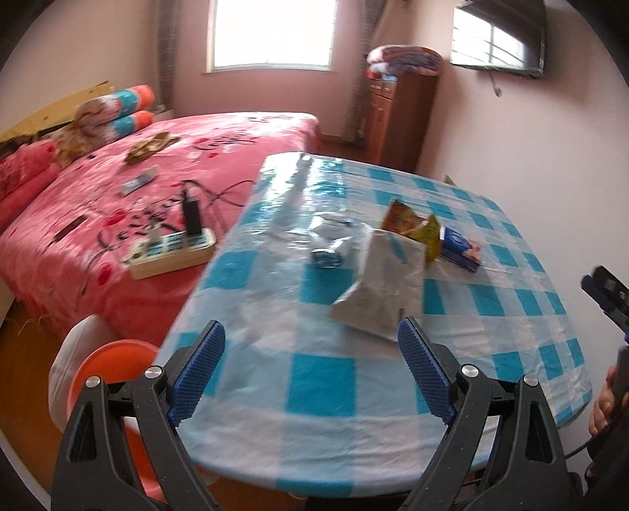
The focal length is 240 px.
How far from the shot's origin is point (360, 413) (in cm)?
16.1

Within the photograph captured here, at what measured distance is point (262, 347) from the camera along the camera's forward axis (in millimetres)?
197

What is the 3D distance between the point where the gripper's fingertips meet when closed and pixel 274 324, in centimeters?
9.6

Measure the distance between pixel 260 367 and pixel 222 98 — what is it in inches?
118.01

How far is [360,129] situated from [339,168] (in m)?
2.300

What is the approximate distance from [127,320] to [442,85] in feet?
6.330

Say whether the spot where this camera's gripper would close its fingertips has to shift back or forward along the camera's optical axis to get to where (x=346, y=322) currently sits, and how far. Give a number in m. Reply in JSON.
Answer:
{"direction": "forward", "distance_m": 0.086}

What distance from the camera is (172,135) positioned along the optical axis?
0.963 m

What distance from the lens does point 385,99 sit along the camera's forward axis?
1.460 metres

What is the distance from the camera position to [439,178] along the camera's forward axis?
130.5 centimetres

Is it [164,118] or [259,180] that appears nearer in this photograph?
[259,180]

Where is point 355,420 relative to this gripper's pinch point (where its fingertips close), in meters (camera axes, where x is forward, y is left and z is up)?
(0.026, -0.036, -0.095)

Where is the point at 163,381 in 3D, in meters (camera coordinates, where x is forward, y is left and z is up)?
(0.064, 0.051, -0.043)

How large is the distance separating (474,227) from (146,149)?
124.8 centimetres

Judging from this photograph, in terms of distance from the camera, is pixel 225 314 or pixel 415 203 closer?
pixel 225 314

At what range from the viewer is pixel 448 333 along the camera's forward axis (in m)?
0.224

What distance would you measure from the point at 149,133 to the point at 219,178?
1248 mm

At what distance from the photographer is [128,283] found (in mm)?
338

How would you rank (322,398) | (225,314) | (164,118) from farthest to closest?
(164,118) > (225,314) > (322,398)

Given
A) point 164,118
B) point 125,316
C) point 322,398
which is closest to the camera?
point 322,398

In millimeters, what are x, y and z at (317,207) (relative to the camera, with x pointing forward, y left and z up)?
(369, -10, 77)

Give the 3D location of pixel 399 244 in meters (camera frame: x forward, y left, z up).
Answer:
(0.268, -0.104, 0.015)

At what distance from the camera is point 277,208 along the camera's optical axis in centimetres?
33.9

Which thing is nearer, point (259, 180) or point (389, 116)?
point (259, 180)

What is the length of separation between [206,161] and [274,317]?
0.744 metres

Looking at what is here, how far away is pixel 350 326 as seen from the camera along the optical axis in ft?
0.733

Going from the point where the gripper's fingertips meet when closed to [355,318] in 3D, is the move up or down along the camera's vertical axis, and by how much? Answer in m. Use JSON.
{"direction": "down", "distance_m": 0.023}
